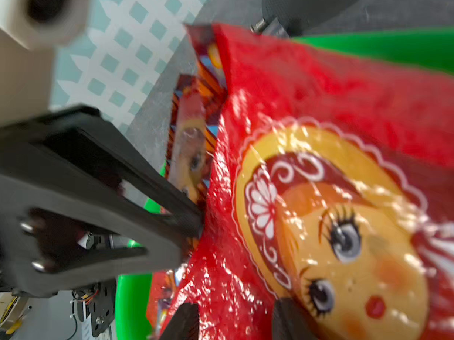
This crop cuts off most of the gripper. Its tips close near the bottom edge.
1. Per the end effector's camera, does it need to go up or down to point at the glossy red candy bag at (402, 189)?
up
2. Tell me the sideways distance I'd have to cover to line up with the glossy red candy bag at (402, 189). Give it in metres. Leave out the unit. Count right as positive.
0.044
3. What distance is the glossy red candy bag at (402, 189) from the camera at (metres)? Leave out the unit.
0.067
